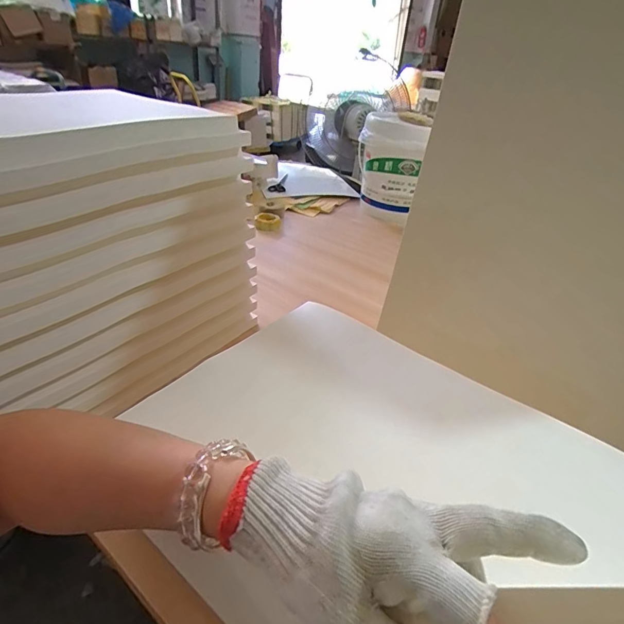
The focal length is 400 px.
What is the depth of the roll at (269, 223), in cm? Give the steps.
Edges: (254, 221), (281, 221)
Physical span ~ 6.9 cm
Span in the image = 281 - 254 = 27 px
Depth = focal length * physical span / span in the image = 400 * 6.9 / 27 = 102.2 cm
